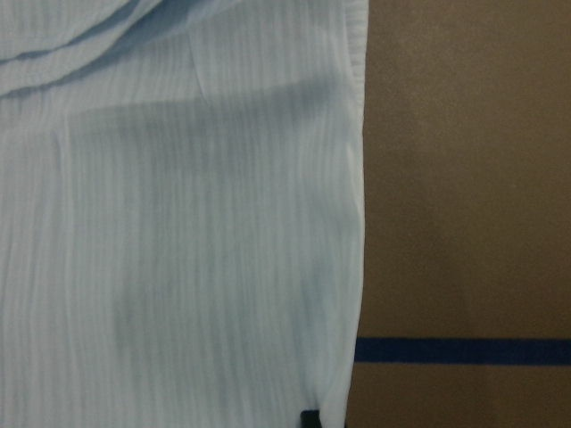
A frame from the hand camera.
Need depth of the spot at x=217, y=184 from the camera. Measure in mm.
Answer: about 182 millimeters
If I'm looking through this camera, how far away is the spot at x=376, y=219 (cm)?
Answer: about 17.3 centimeters
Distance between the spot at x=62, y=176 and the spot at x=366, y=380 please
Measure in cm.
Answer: about 16.3 centimeters
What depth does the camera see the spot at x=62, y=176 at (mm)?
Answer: about 194 millimeters
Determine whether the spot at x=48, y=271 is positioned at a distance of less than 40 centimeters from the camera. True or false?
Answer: true
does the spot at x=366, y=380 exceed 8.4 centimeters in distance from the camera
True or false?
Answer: true
